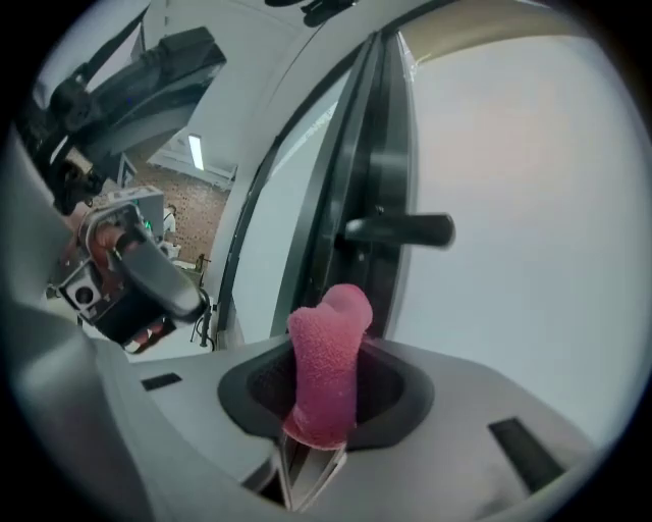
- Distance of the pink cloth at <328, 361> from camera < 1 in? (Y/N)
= N.
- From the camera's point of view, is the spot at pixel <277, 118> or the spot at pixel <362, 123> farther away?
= spot at pixel <277, 118>
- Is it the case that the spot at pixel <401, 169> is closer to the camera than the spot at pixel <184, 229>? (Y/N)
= Y.
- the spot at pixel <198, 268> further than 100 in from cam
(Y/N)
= N.
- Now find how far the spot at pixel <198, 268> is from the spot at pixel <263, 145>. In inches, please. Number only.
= 77.2
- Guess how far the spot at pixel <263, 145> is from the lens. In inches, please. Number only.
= 76.1
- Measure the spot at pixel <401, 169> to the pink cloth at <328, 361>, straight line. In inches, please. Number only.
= 9.4
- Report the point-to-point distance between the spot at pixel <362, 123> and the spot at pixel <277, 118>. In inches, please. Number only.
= 77.3
